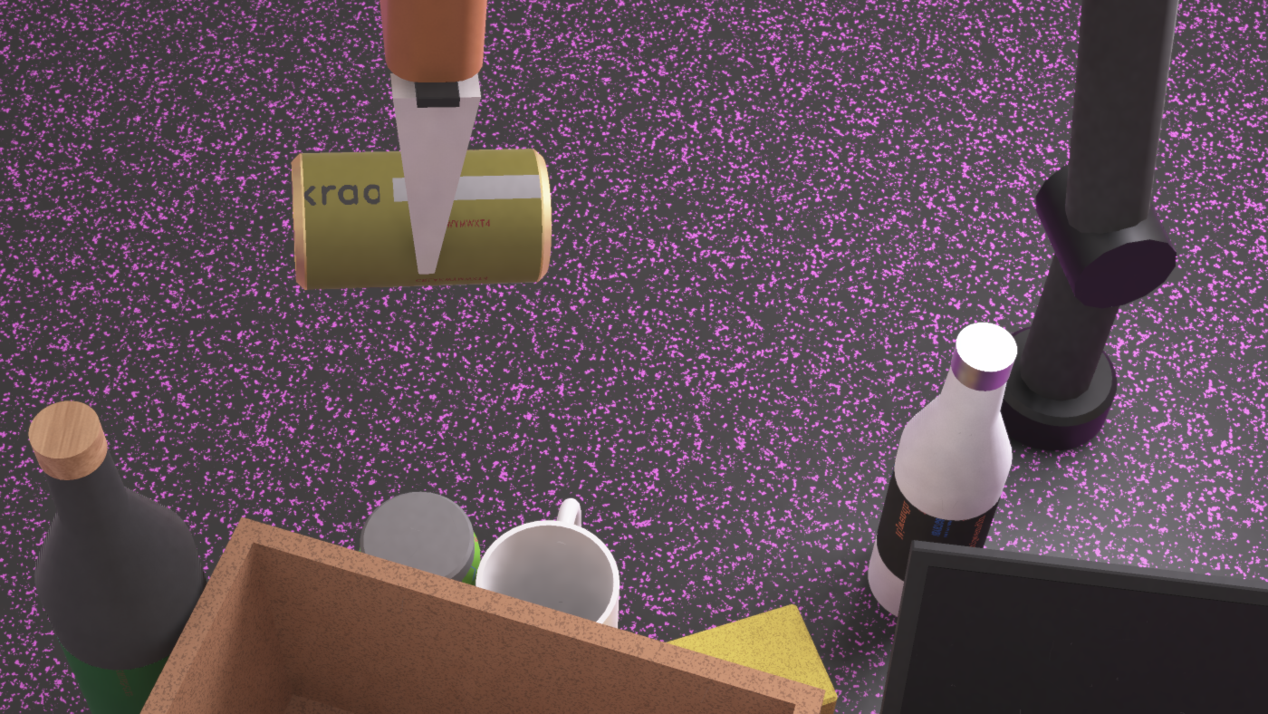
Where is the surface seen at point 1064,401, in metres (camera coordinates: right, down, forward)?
(0.264, 0.027, 1.171)

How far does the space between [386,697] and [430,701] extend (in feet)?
0.095

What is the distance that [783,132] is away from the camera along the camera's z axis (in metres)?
1.345

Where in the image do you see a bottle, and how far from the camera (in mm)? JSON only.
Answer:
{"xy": [109, 565], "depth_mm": 874}

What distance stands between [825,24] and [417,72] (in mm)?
663

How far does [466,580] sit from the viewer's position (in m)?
1.028

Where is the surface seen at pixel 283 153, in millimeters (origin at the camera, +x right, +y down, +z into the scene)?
(-243, -141, 1321)

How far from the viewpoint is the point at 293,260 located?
126.5 centimetres

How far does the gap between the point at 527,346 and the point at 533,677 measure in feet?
1.033

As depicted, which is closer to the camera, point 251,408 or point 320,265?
point 320,265

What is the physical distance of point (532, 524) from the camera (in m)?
1.028

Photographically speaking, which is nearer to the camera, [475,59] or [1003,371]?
[475,59]

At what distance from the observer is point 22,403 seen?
1192 mm

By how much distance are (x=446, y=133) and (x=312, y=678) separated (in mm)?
364

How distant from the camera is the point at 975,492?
3.299ft

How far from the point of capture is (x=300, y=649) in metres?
1.025

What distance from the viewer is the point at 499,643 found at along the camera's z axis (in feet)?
3.102

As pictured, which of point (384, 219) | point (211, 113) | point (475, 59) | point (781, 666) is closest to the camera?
point (475, 59)
